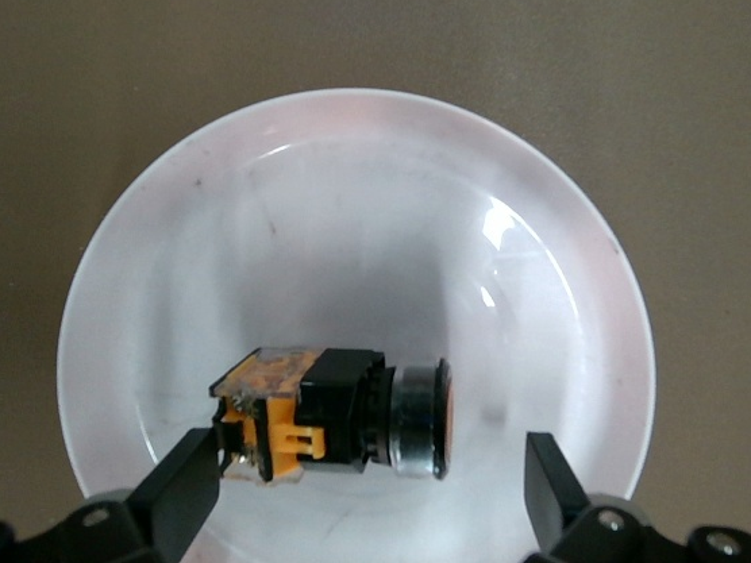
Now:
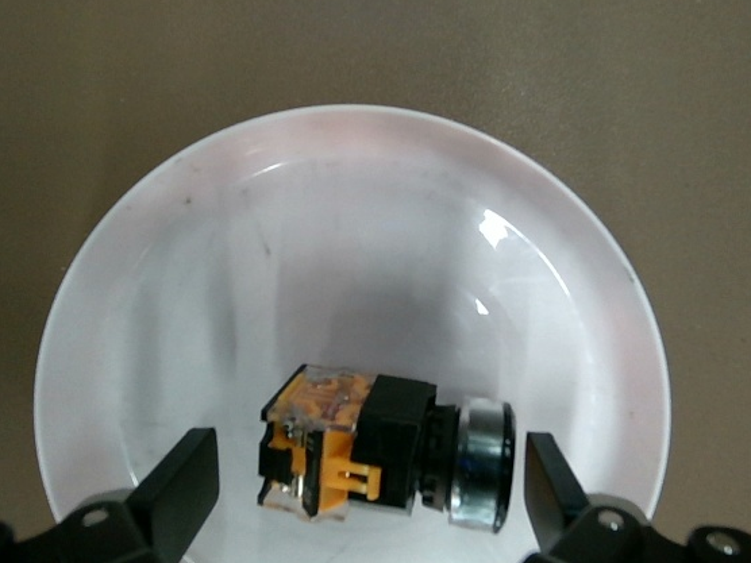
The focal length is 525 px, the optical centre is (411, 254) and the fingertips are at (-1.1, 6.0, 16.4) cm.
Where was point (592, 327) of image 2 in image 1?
[581, 298]
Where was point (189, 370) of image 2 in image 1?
[201, 343]
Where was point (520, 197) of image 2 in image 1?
[511, 177]
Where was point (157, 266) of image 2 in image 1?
[170, 245]
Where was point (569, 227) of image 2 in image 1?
[558, 204]
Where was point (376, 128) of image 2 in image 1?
[374, 111]
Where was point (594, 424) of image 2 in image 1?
[584, 392]
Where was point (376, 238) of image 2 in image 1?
[375, 217]
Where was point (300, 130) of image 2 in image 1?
[303, 113]
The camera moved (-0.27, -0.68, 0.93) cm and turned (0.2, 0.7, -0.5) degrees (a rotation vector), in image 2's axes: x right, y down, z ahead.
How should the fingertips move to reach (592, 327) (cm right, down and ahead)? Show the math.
In image 1: (581, 298)
Lens distortion: small
With the camera's turn undone = (581, 298) rotated by (-0.2, -0.7, 0.5) degrees = (574, 301)
Shift in y = 301 - 327 = -26 px
Pixels from centre = 301 - 254 = 47 px
Depth = (focal length * move down - pixels from centre * move ahead) / shift = (525 * (-0.68) - 47 * 0.93) / (-26) = (-357 - 43.71) / (-26) = -400.71 / (-26) = 15.4 cm
Right of the camera = (x - centre x) * depth / focal length = (592 - 411) * 15.4 / 525 = 5.3 cm
Down from the camera = (y - centre y) * depth / focal length = (327 - 254) * 15.4 / 525 = 2.1 cm
From the fingertips = (right, down, depth) - fingertips = (5.3, 2.1, 15.4) - (-1.1, 6.0, 16.4) = (6.4, -3.9, -1.0) cm
Would the fingertips close on that exact spot? no
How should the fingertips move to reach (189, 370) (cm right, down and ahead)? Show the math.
In image 1: (201, 343)
Lens distortion: small
With the camera's turn undone = (201, 343) rotated by (-0.2, -0.7, 0.5) degrees = (193, 343)
Shift in y = 343 - 370 = -27 px
Pixels from centre = 343 - 254 = 89 px
Depth = (focal length * move down - pixels from centre * move ahead) / shift = (525 * (-0.68) - 89 * 0.93) / (-27) = (-357 - 82.77) / (-27) = -439.77 / (-27) = 16.3 cm
Right of the camera = (x - centre x) * depth / focal length = (189 - 411) * 16.3 / 525 = -6.9 cm
Down from the camera = (y - centre y) * depth / focal length = (370 - 254) * 16.3 / 525 = 3.6 cm
From the fingertips = (right, down, depth) - fingertips = (-6.9, 3.6, 16.3) - (-1.1, 6.0, 16.4) = (-5.8, -2.4, -0.1) cm
Would the fingertips close on that exact spot? no
